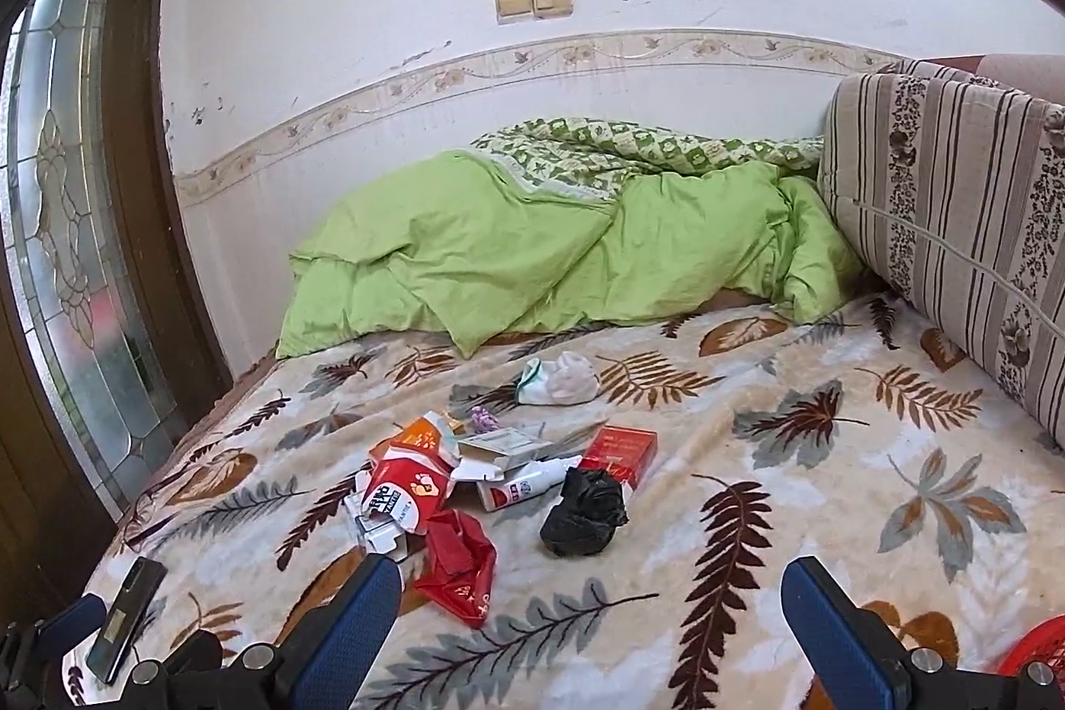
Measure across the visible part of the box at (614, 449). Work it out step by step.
Physical span ≈ 5.9 cm
Opposite edges: (594, 439), (649, 466)
Apparent span = √((649 - 594)² + (466 - 439)²) = 61 px
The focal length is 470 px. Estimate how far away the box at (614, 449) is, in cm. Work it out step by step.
Depth = focal length × physical span / apparent span = 470 × 5.9 / 61 = 45.5 cm
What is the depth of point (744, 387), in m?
0.489
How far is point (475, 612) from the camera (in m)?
0.288
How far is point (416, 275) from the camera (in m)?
0.705
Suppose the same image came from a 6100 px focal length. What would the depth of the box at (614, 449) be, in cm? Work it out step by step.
Depth = focal length × physical span / apparent span = 6100 × 5.9 / 61 = 590.0 cm
